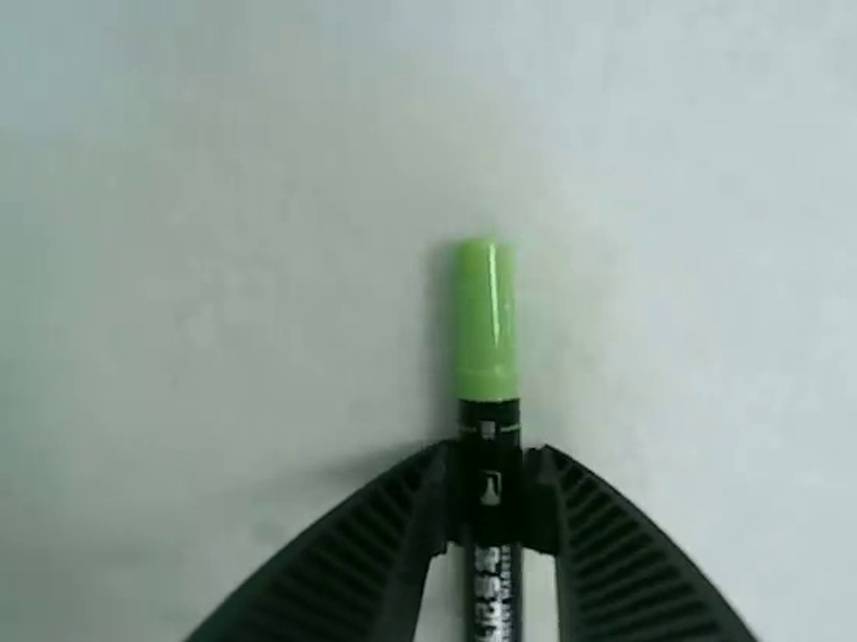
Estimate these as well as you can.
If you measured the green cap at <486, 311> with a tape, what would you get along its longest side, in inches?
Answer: 1.1 in
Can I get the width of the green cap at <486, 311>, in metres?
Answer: 0.011 m
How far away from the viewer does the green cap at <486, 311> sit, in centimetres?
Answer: 12.5 cm
